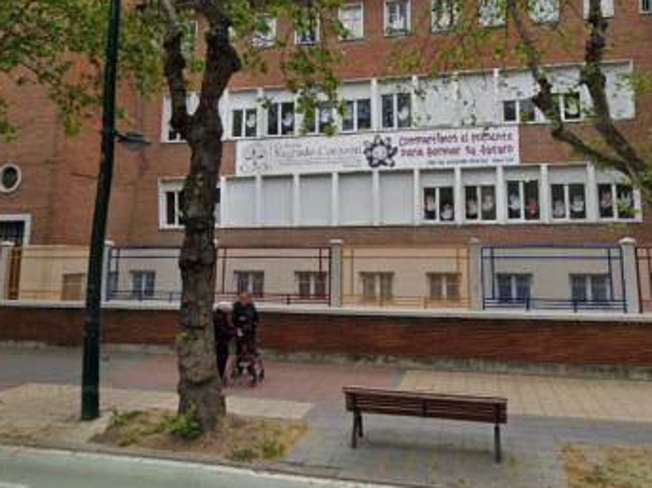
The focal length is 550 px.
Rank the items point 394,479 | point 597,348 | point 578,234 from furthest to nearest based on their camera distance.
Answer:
point 578,234
point 597,348
point 394,479

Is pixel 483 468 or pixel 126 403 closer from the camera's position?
pixel 483 468

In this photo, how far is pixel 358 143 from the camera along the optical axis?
801 inches

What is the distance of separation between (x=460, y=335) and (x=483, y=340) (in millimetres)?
460

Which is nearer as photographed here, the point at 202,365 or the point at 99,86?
the point at 202,365

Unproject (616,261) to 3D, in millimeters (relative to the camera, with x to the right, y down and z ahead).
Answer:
(6194, 349, 11498)

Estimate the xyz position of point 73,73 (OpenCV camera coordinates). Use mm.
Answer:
(-9553, -6507, 20588)

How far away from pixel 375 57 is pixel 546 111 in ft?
48.9

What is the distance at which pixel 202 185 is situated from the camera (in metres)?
7.08

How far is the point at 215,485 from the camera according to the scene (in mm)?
5787

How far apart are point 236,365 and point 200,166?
4.55 metres

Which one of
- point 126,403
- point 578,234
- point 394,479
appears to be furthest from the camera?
point 578,234

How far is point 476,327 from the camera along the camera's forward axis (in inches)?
439

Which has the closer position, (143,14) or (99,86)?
(143,14)

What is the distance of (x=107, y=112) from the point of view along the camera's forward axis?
8.02 m

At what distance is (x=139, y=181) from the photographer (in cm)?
2267

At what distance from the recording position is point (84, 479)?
5925 mm

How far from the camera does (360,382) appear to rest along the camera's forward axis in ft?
33.6

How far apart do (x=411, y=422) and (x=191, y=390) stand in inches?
121

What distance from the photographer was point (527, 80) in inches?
747

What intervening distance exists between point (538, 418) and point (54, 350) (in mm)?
11164

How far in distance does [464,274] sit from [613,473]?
21.9 ft

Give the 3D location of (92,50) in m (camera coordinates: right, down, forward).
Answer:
(-4.48, -3.73, 10.40)
